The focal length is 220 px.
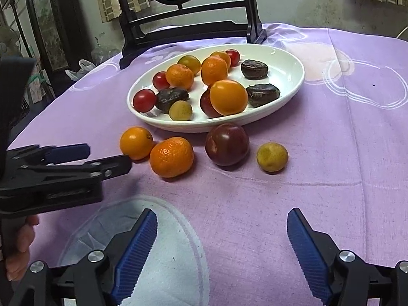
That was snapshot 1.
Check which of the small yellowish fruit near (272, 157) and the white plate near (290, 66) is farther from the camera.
The white plate.
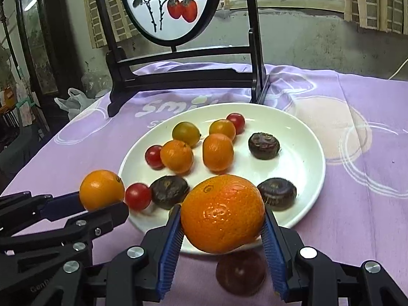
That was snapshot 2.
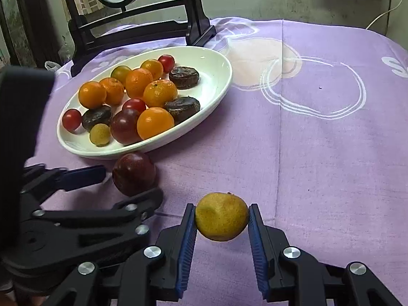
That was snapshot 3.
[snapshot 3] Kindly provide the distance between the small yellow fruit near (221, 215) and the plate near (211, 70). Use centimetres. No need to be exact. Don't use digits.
Twenty-six centimetres.
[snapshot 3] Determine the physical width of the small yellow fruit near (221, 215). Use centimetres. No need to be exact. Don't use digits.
Three centimetres.
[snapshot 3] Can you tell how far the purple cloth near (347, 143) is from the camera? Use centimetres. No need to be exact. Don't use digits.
Twenty centimetres.
